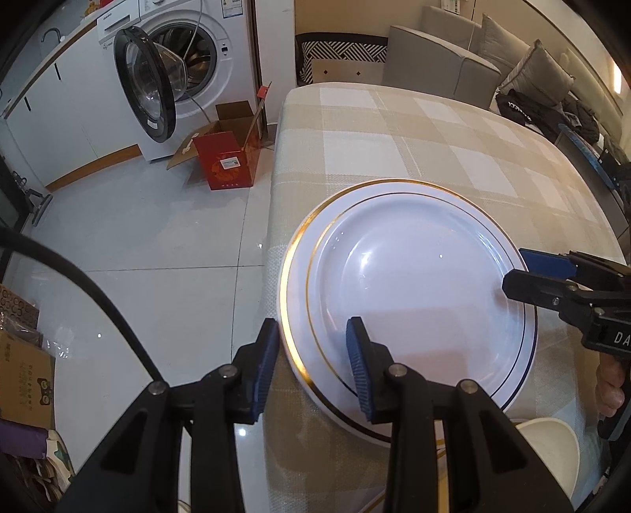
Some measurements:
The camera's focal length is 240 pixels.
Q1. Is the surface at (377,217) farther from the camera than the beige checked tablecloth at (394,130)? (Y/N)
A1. N

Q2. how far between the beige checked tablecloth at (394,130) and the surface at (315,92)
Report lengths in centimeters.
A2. ~14.2 centimeters

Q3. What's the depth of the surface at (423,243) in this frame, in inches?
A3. ~6.1 inches

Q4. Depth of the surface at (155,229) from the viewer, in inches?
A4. ~28.2 inches

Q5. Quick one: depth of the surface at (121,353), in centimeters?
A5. ~50.8 centimeters

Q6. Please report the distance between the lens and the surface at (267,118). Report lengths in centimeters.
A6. ~88.0 centimeters

